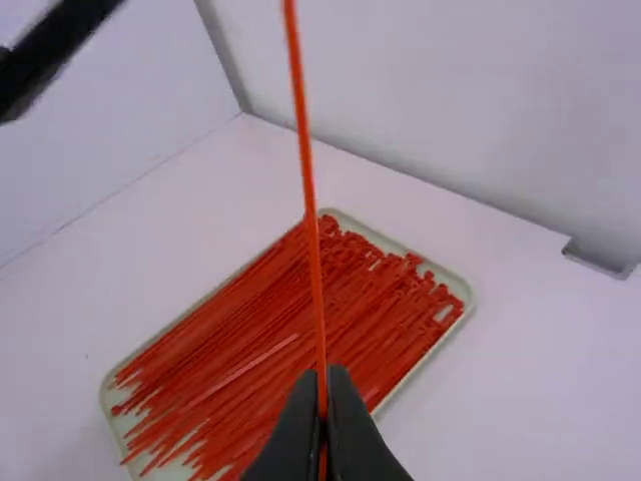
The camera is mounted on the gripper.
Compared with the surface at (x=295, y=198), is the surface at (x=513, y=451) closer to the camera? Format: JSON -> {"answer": true}
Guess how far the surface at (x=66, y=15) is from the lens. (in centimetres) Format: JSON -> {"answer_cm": 11.1}
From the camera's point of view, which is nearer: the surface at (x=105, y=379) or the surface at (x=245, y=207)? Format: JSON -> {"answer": "surface at (x=105, y=379)"}
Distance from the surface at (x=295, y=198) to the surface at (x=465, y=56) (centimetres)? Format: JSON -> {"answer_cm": 30.5}
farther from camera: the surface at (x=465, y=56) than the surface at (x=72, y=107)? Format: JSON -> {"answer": false}
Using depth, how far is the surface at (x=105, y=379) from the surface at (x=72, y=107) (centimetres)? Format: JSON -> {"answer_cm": 47.8}
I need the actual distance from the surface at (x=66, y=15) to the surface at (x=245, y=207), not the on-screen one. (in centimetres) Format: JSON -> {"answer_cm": 52.6}
